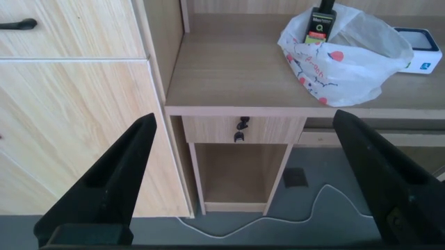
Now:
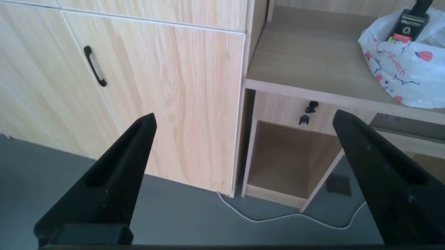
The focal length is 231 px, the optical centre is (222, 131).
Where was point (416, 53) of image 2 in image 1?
[328, 54]
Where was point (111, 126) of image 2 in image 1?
[28, 179]
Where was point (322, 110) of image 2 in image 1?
[255, 123]
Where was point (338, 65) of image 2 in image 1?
[263, 72]
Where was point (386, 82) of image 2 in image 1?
[309, 84]
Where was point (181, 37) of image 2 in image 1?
[73, 73]
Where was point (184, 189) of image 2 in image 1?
[140, 222]
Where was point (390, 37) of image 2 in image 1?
[307, 36]
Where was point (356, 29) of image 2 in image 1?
[276, 29]
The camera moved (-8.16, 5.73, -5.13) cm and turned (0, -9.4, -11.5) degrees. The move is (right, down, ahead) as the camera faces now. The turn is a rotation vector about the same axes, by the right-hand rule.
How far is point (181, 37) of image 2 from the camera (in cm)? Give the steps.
Same point in image 1: (73, 73)
Lens distortion: small
Without the rotation = (73, 73) rotated by (0, 9.4, 11.5) degrees = (135, 55)
Shift in x = 135 - 181 = -46 px
Pixels from centre = 135 - 222 = -87 px
Depth = (focal length * move right - pixels from centre * move ahead) / shift = (231 * (-8.16) - (-87) * (-5.13)) / (-46) = (-1884.96 - 446.31) / (-46) = -2331.27 / (-46) = 50.7 cm
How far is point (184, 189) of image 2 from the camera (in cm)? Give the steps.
Same point in image 1: (140, 222)
Lens distortion: small
Without the rotation = (140, 222) rotated by (0, 9.4, 11.5) degrees = (165, 204)
Shift in x = 165 - 184 = -19 px
Pixels from centre = 165 - 222 = -57 px
Depth = (focal length * move right - pixels from centre * move ahead) / shift = (231 * (-8.16) - (-57) * (-5.13)) / (-19) = (-1884.96 - 292.41) / (-19) = -2177.37 / (-19) = 114.6 cm
